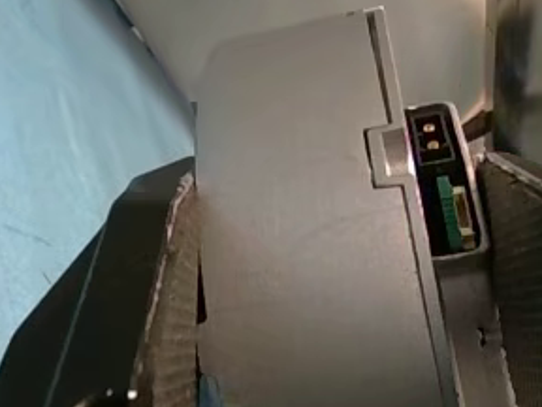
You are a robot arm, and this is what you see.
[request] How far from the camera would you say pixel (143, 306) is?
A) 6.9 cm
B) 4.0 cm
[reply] A) 6.9 cm
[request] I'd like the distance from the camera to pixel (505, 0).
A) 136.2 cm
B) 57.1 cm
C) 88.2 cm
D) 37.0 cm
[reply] C) 88.2 cm
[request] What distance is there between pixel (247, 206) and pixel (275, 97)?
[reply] 1.8 cm
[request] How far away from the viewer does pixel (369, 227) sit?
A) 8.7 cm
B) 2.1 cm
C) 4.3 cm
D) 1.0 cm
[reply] A) 8.7 cm
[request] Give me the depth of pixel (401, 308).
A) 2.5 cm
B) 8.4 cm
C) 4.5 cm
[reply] B) 8.4 cm
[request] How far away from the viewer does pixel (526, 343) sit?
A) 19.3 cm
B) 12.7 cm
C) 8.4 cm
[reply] C) 8.4 cm
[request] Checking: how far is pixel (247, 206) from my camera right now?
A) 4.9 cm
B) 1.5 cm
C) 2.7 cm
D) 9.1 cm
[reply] D) 9.1 cm
